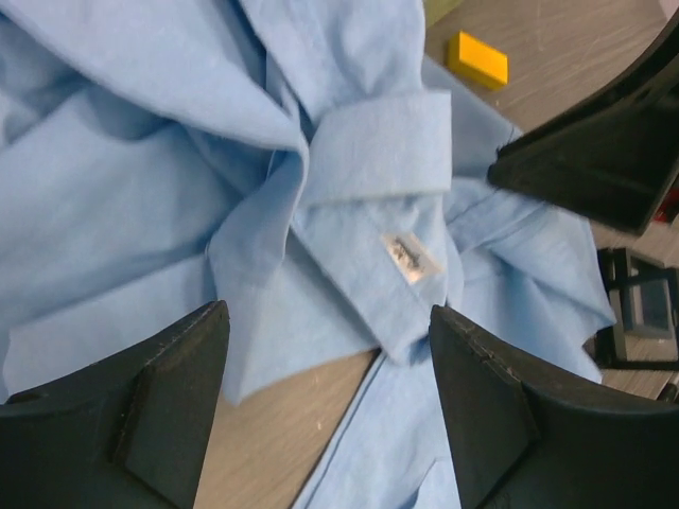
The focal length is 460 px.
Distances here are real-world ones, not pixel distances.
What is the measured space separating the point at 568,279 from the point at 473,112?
0.133 metres

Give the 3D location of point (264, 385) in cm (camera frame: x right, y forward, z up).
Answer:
(-3.6, 22.2, -6.4)

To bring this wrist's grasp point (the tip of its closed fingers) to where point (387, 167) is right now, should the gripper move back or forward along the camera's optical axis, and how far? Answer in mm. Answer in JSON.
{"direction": "forward", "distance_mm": 51}

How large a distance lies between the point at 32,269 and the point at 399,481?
207 millimetres

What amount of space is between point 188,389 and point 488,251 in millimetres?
248

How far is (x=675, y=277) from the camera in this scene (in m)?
0.317

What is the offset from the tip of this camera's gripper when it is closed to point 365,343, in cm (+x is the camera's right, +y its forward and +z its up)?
(1.9, 10.8, -3.1)

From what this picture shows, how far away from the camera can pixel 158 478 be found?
91 mm

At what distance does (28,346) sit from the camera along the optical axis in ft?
0.524

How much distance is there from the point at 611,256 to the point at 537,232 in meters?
0.125

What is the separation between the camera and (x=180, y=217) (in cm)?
20.3

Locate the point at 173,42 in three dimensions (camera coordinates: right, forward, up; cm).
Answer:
(-6.2, 17.0, 7.9)

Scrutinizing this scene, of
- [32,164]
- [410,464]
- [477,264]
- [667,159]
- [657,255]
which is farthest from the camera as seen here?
[657,255]

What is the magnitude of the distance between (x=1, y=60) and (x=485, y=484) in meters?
0.200

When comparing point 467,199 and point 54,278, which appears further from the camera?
point 467,199

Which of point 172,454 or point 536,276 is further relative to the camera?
point 536,276

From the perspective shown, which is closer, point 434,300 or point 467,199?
point 434,300

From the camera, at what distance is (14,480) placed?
5.4 cm

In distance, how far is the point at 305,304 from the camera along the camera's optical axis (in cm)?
23.9

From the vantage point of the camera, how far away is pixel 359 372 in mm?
255

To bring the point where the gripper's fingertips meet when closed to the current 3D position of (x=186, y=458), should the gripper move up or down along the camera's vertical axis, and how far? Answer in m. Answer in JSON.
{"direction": "down", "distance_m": 0.029}

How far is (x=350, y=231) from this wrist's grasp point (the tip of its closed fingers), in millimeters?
75

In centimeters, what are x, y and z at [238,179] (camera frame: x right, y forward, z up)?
(-4.8, 21.8, 3.6)

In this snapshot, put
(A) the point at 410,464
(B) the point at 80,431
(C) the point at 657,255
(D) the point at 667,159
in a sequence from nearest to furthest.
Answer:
(B) the point at 80,431
(D) the point at 667,159
(A) the point at 410,464
(C) the point at 657,255

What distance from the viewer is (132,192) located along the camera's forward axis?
18.3 cm

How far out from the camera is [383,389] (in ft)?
0.845

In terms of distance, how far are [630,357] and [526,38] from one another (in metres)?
0.289
